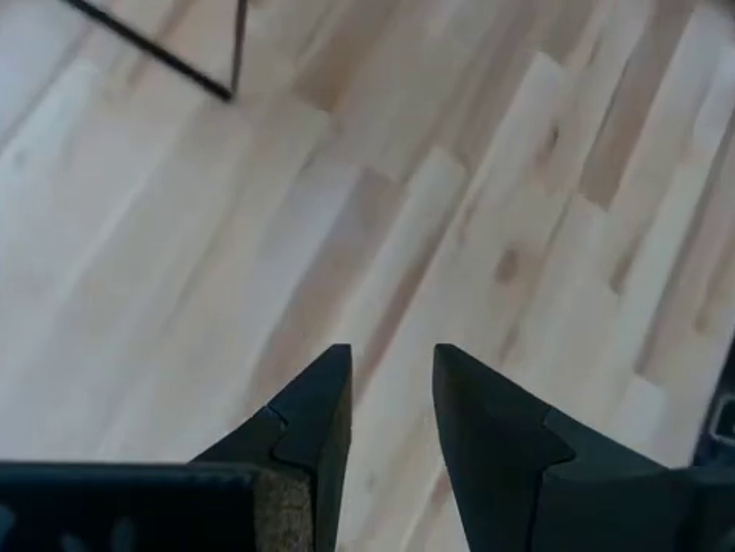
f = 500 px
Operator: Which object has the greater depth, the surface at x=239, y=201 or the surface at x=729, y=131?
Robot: The surface at x=729, y=131.
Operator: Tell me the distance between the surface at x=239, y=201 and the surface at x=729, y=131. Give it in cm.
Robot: Around 51.2 cm.
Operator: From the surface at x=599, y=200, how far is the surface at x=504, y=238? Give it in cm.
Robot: Around 11.1 cm.
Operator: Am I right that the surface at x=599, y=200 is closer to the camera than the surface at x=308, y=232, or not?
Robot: Nope.
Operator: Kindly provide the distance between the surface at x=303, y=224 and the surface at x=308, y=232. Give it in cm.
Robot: Around 0.7 cm.
